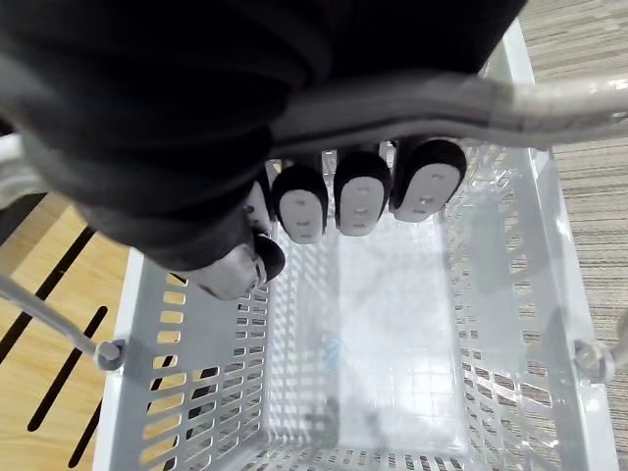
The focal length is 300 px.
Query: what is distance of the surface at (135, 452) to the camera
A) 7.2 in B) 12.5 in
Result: A
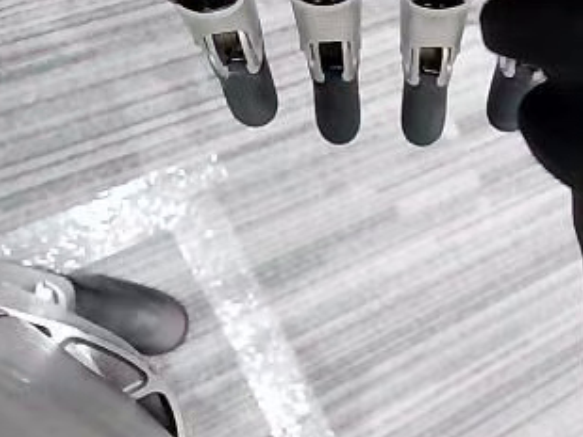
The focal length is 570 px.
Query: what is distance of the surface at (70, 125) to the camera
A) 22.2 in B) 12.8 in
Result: A
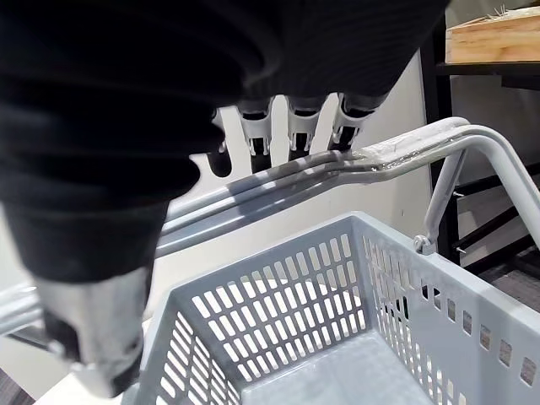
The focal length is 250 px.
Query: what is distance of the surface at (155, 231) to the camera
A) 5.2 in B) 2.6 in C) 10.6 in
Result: B
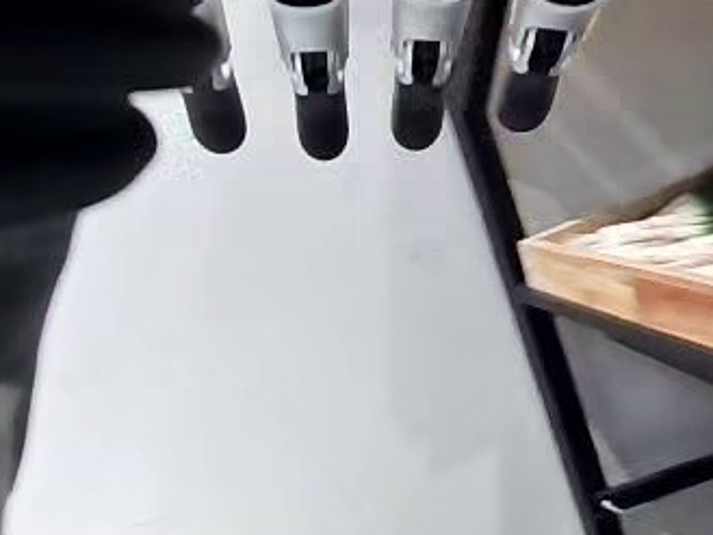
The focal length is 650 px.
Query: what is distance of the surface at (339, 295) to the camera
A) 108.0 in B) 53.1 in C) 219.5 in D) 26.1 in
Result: D
